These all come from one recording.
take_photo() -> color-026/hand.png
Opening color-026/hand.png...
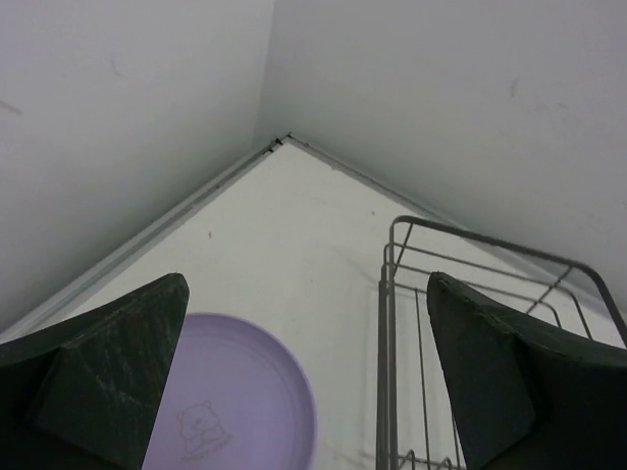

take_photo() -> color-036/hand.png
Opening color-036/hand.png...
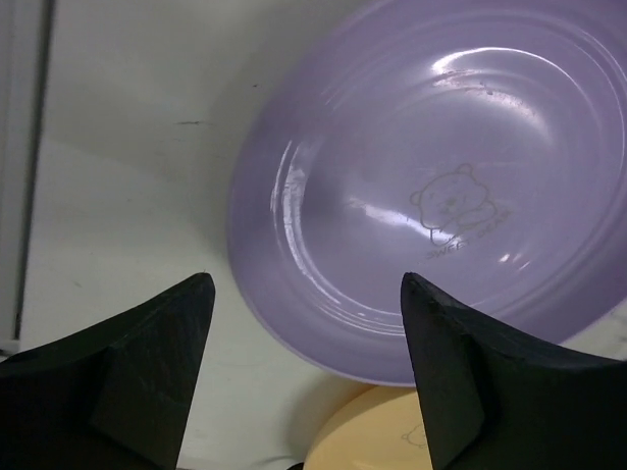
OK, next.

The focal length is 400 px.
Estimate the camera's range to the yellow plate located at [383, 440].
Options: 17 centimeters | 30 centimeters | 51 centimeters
30 centimeters
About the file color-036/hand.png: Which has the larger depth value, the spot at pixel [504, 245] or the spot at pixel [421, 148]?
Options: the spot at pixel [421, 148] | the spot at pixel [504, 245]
the spot at pixel [504, 245]
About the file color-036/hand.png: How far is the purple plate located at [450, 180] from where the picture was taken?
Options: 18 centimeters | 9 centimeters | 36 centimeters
18 centimeters
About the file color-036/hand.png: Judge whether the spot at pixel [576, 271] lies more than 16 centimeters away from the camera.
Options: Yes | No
Yes
